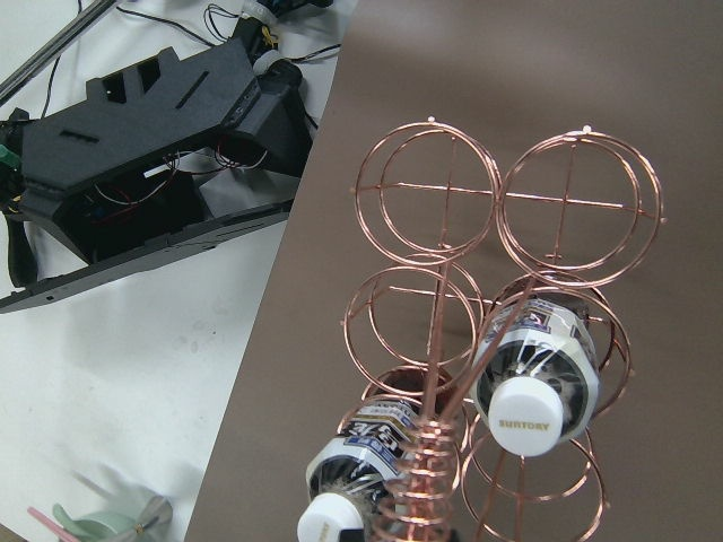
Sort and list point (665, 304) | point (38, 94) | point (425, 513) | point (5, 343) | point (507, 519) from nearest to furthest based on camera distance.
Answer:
point (425, 513) < point (665, 304) < point (507, 519) < point (38, 94) < point (5, 343)

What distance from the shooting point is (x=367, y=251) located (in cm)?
50.7

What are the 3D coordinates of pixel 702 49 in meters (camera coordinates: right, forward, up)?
(0.271, 0.416, 0.180)

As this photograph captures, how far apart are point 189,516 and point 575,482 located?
52.1 cm

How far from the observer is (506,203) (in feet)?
1.54

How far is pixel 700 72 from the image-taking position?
41.8 centimetres

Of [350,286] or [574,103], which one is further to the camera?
[350,286]

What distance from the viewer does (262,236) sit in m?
0.64

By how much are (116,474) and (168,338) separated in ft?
0.75

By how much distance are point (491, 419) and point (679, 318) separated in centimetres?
25.6

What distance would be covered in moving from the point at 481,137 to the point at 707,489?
14.35 inches

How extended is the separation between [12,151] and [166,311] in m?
0.26

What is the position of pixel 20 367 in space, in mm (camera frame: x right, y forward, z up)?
(-510, 782, -140)

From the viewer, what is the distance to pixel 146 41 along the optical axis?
0.67 meters

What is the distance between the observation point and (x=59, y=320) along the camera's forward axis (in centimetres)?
75.5

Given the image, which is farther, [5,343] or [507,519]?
[5,343]

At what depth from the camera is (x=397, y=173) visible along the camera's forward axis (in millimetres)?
491

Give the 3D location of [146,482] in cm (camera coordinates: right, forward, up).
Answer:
(-30.4, 74.1, -29.5)

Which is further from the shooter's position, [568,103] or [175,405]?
[175,405]

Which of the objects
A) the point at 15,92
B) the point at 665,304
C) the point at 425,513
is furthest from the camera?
the point at 15,92

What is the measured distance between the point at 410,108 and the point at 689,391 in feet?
1.14

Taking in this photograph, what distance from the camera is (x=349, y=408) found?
531 millimetres

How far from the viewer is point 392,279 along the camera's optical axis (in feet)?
1.66
